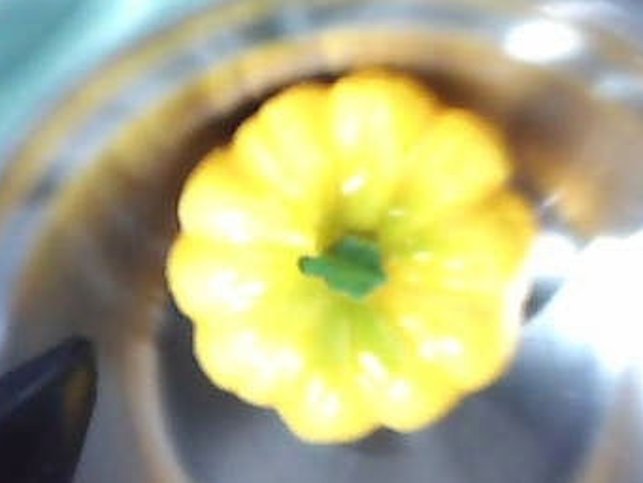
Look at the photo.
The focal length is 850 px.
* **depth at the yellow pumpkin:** 16.7cm.
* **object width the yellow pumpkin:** 7.2cm.
